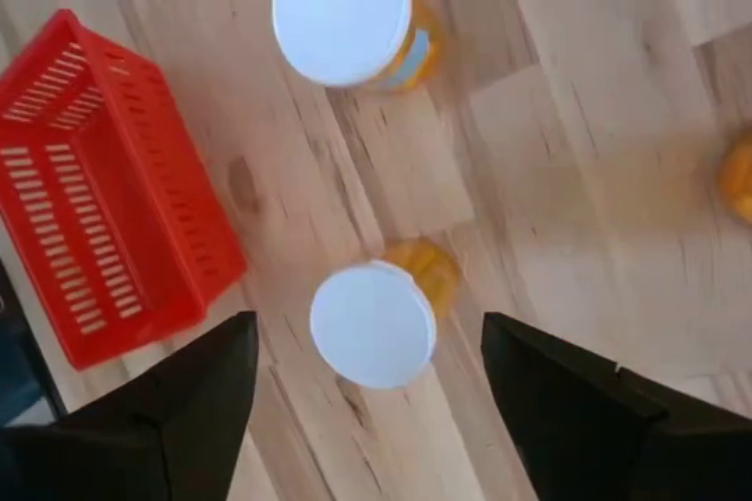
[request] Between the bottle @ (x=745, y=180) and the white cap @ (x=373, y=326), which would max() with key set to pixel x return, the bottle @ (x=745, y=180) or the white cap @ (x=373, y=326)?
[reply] the bottle
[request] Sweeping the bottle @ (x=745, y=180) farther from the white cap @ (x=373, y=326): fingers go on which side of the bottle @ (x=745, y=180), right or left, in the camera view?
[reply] left
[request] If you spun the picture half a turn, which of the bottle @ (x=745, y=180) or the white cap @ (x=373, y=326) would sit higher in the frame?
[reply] the white cap
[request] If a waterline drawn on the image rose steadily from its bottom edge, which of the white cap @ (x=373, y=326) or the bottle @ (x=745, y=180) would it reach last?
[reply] the bottle
